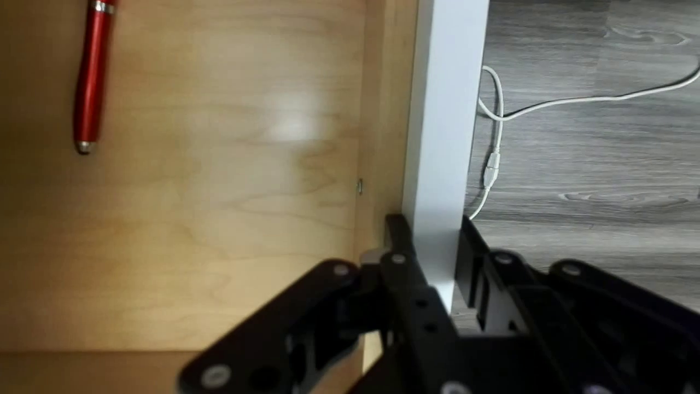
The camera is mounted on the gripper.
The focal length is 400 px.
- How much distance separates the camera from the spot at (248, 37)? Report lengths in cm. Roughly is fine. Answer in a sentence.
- The depth at the spot at (248, 37) is 22cm.
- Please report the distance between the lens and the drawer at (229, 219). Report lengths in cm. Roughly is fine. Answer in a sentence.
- From where the picture was taken, the drawer at (229, 219) is about 25cm away.
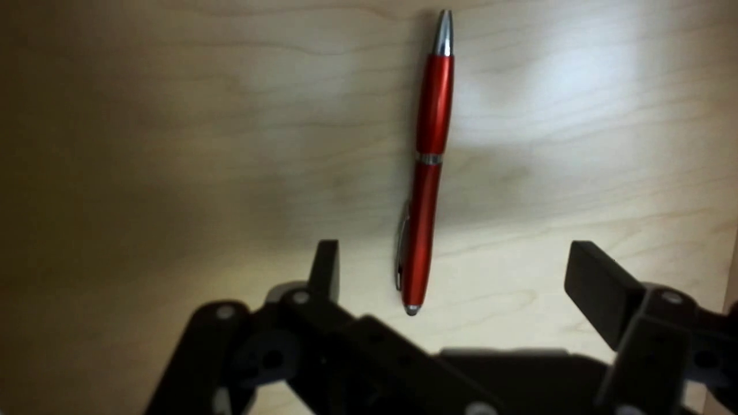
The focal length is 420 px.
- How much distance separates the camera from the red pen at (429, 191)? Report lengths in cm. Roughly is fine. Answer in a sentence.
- The depth at the red pen at (429, 191) is 18cm.
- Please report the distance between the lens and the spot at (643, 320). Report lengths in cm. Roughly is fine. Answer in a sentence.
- From where the picture was taken, the spot at (643, 320) is about 10cm away.
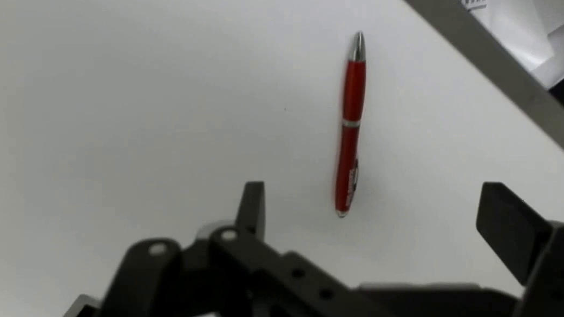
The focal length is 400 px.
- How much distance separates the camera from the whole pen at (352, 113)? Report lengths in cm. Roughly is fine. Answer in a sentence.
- The depth at the whole pen at (352, 113) is 25cm.
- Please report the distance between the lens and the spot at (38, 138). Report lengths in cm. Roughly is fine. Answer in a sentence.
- From where the picture was taken, the spot at (38, 138) is about 26cm away.
